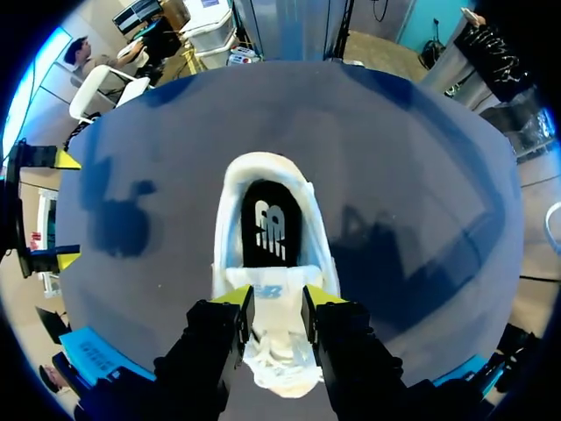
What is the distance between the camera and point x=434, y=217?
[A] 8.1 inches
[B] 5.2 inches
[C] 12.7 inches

[A] 8.1 inches

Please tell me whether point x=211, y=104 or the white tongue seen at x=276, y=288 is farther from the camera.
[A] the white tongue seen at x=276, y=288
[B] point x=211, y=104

[B] point x=211, y=104

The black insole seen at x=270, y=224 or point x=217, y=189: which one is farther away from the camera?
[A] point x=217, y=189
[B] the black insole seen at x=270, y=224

[A] point x=217, y=189

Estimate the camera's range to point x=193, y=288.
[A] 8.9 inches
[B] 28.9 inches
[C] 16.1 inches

[A] 8.9 inches

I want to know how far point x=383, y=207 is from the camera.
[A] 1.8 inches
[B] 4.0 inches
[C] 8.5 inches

[C] 8.5 inches

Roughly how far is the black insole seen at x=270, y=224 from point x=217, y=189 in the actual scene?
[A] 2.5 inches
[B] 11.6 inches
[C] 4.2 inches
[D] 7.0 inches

[C] 4.2 inches

